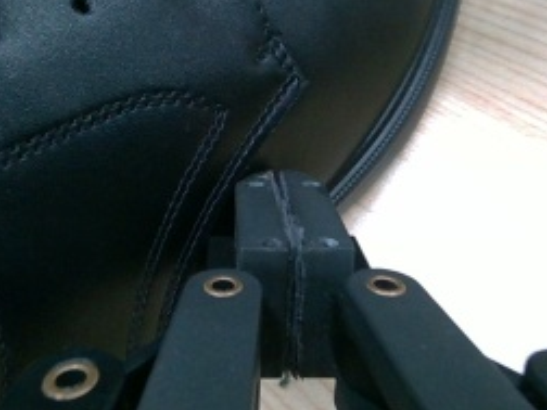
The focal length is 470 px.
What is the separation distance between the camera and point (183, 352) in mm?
60

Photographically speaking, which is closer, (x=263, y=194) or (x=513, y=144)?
(x=263, y=194)

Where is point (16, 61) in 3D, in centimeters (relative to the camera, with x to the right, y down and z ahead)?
(-4.1, -2.3, 7.1)

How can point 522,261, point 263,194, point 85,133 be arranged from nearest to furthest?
point 85,133 → point 263,194 → point 522,261

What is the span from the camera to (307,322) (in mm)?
84

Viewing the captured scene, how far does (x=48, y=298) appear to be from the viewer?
79mm

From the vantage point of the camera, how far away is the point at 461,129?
139mm

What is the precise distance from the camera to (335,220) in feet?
0.291

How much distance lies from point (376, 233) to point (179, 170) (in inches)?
2.70

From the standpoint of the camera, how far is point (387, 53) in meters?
0.122

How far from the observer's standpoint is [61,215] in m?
0.077

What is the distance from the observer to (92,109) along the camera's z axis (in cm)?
7.6

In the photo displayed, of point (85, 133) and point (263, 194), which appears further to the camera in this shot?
point (263, 194)

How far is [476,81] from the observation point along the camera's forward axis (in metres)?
0.142

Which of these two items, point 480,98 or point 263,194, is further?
point 480,98

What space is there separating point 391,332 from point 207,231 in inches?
1.83

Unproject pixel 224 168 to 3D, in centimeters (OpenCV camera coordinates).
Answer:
(-1.0, -0.8, 9.6)

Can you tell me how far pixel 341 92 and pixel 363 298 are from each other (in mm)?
58

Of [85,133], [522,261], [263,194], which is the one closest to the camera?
[85,133]

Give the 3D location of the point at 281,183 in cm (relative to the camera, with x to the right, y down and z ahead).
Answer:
(0.1, -0.5, 10.2)

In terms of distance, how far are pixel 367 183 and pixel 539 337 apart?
5.6 cm

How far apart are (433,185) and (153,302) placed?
0.085 m

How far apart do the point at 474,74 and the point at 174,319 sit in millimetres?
120
